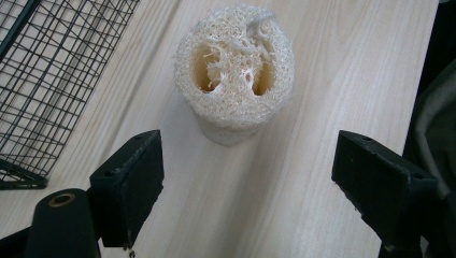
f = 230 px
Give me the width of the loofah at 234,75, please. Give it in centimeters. about 5.7 centimeters
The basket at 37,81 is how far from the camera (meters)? about 0.207 meters
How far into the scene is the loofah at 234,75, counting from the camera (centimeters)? about 11.4 centimeters
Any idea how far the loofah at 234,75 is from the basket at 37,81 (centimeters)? about 19.8 centimeters
